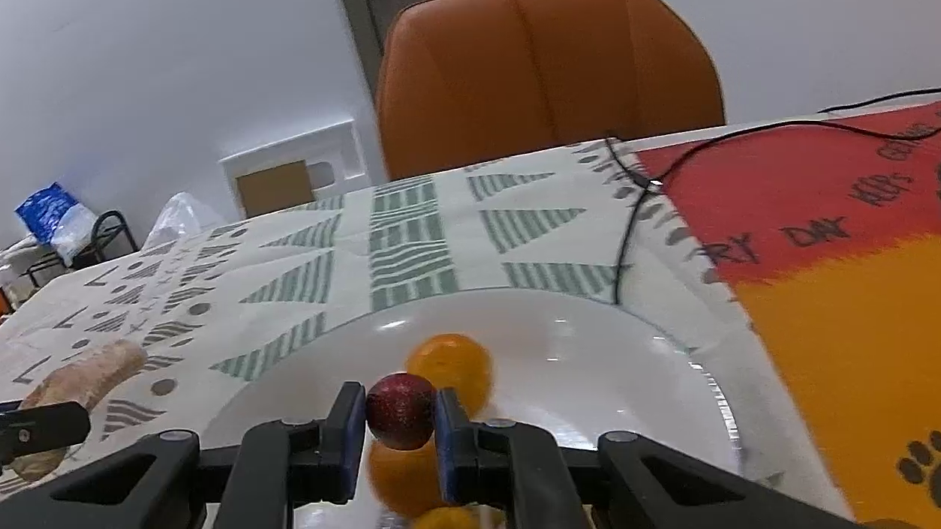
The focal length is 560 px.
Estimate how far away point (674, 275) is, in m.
0.280
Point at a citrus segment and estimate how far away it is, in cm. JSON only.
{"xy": [452, 371], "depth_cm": 22.7}
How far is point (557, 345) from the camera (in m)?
0.234
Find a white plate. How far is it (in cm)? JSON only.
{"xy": [614, 359], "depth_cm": 21.3}
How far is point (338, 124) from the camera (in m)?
1.705
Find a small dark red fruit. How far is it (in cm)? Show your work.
Pixel: (401, 419)
Edges: (399, 450), (401, 372)
Span in the image = √((401 - 399)² + (450 - 372)²) = 78 px
Real span ≈ 1.9 cm
Depth = focal length · real span / span in the image = 560 · 1.9 / 78 = 13.6 cm
